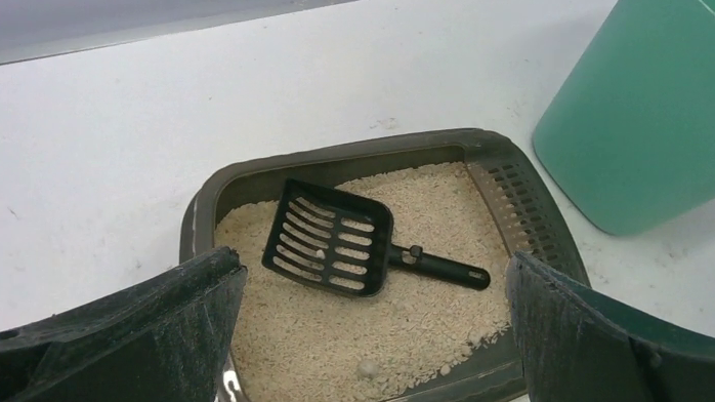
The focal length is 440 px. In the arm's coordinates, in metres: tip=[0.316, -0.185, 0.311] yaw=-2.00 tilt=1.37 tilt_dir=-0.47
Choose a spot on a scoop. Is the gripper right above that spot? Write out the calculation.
Scoop: pixel (332, 251)
Spot straight below the gripper: (327, 369)
Gap right in the image ~ -0.004 m
Gap up in the image ~ 0.106 m
Image right, in the arm's axes = (cos(yaw), sin(yaw)) = (cos(-2.00), sin(-2.00)) = (-0.416, -0.909)
Image up, in the arm's axes = (-sin(yaw), cos(yaw)) = (0.909, -0.416)
Move = gap right * image right + gap up * image up = -0.004 * (-0.416, -0.909) + 0.106 * (0.909, -0.416) = (0.098, -0.040) m
Goal = tip + move = (0.316, -0.185) + (0.098, -0.040) = (0.414, -0.225) m
Distance to move = sqrt(0.098**2 + (-0.040)**2) = 0.106 m
Lined up (within 0.02 m)? 0.106 >= 0.02, so no
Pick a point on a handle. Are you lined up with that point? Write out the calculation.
Handle: pixel (419, 263)
Spot straight below the gripper: (327, 369)
Gap right in the image ~ 0.082 m
Gap up in the image ~ 0.098 m
Image right, in the arm's axes = (cos(yaw), sin(yaw)) = (cos(-2.00), sin(-2.00)) = (-0.416, -0.909)
Image up, in the arm's axes = (-sin(yaw), cos(yaw)) = (0.909, -0.416)
Move = gap right * image right + gap up * image up = 0.082 * (-0.416, -0.909) + 0.098 * (0.909, -0.416) = (0.055, -0.115) m
Goal = tip + move = (0.316, -0.185) + (0.055, -0.115) = (0.371, -0.300) m
Distance to move = sqrt(0.055**2 + (-0.115)**2) = 0.127 m
Lined up (within 0.02 m)? 0.127 >= 0.02, so no
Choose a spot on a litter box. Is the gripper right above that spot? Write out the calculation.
Litter box: pixel (486, 383)
Spot straight below the gripper: (327, 369)
Gap right in the image ~ 0.125 m
Gap up in the image ~ -0.015 m
Image right, in the arm's axes = (cos(yaw), sin(yaw)) = (cos(-2.00), sin(-2.00)) = (-0.416, -0.909)
Image up, in the arm's axes = (-sin(yaw), cos(yaw)) = (0.909, -0.416)
Move = gap right * image right + gap up * image up = 0.125 * (-0.416, -0.909) + (-0.015) * (0.909, -0.416) = (-0.066, -0.107) m
Goal = tip + move = (0.316, -0.185) + (-0.066, -0.107) = (0.250, -0.292) m
Distance to move = sqrt((-0.066)**2 + (-0.107)**2) = 0.126 m
Lined up (within 0.02 m)? 0.126 >= 0.02, so no
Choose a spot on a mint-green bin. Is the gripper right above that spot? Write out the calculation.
Mint-green bin: pixel (685, 109)
Spot straight below the gripper: (327, 369)
Gap right in the image ~ 0.253 m
Gap up in the image ~ 0.171 m
Image right, in the arm's axes = (cos(yaw), sin(yaw)) = (cos(-2.00), sin(-2.00)) = (-0.416, -0.909)
Image up, in the arm's axes = (-sin(yaw), cos(yaw)) = (0.909, -0.416)
Move = gap right * image right + gap up * image up = 0.253 * (-0.416, -0.909) + 0.171 * (0.909, -0.416) = (0.050, -0.301) m
Goal = tip + move = (0.316, -0.185) + (0.050, -0.301) = (0.366, -0.486) m
Distance to move = sqrt(0.050**2 + (-0.301)**2) = 0.305 m
Lined up (within 0.02 m)? 0.305 >= 0.02, so no
